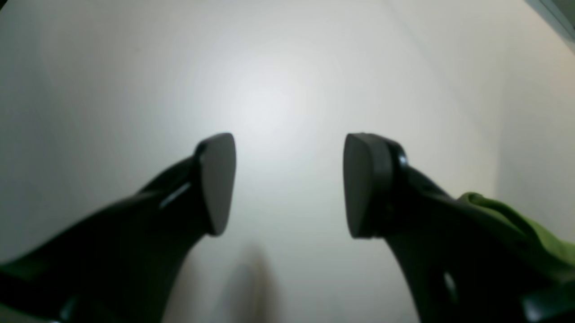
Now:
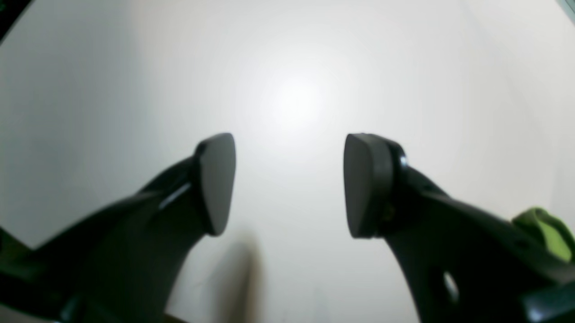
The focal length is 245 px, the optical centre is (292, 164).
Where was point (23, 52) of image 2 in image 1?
out of view
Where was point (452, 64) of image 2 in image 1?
[387, 63]
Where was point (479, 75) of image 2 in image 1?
[413, 71]
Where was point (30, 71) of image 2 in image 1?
out of view
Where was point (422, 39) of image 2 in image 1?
[355, 41]
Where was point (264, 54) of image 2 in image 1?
[193, 73]
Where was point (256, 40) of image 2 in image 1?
[183, 59]
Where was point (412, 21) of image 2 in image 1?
[343, 25]
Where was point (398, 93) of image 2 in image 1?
[335, 97]
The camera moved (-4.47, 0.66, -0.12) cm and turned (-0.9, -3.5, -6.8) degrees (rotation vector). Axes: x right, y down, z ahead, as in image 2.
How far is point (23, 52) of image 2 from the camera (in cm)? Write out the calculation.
Same point in image 1: out of view, so can't triangulate
Estimated depth ≈ 20.4 cm
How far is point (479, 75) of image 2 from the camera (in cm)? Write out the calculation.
Same point in image 1: (413, 71)
Lens distortion: small
With the camera's turn undone = (413, 71) rotated by (0.9, 3.5, 6.8) degrees = (444, 80)
Parallax in x = 444 - 479 = -35 px
Pixels from centre = 444 - 292 = 152 px
Depth = (focal length · move right - pixels from centre · move ahead) / parallax = (245 · (-4.47) - 152 · (-0.12)) / (-35) = (-1095.15 - (-18.24)) / (-35) = -1076.91 / (-35) = 30.8 cm
